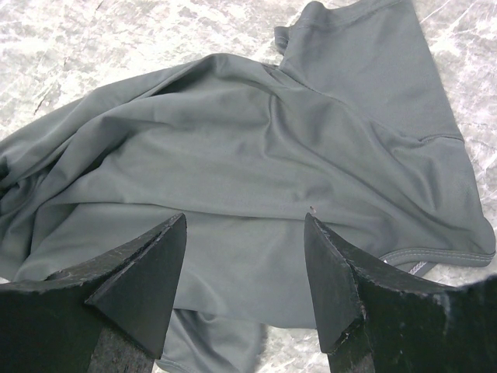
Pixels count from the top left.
### How far to go forward till I'm level with the fabric located at (x=342, y=132) (meters)?
0.139

### Left or right: which way must the jaws travel to line up with the fabric located at (x=342, y=132)?
right

